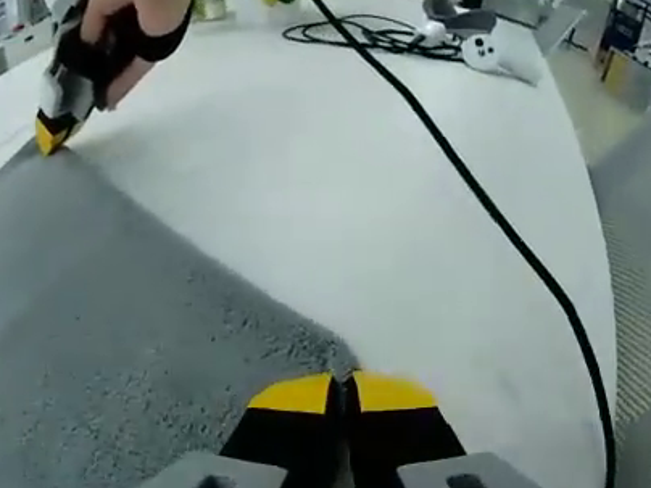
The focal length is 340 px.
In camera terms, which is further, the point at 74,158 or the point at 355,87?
the point at 355,87

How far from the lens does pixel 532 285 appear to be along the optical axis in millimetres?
166

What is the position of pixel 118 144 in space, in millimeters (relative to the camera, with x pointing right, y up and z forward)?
(-177, 80, 241)

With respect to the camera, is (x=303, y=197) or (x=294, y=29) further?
(x=294, y=29)

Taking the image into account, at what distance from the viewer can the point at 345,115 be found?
0.285 metres

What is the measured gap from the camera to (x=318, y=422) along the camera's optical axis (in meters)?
0.083

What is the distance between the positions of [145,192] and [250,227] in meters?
0.082

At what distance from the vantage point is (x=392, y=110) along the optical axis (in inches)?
11.80

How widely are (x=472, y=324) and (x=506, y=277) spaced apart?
0.134 ft

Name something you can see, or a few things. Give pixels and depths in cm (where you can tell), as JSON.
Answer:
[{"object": "black cable", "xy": [501, 223]}, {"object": "grey towel", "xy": [62, 310]}, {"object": "white table", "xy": [335, 150], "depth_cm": 24.3}]

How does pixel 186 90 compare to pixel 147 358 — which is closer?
pixel 147 358

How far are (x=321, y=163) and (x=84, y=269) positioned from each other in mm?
166

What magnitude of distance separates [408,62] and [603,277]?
386 millimetres

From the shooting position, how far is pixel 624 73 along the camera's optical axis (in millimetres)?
3162

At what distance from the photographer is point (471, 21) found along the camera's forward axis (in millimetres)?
515

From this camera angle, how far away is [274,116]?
277mm

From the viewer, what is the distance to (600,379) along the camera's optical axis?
0.120 m

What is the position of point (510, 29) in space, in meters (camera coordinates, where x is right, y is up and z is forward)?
(0.664, 0.780, 0.933)
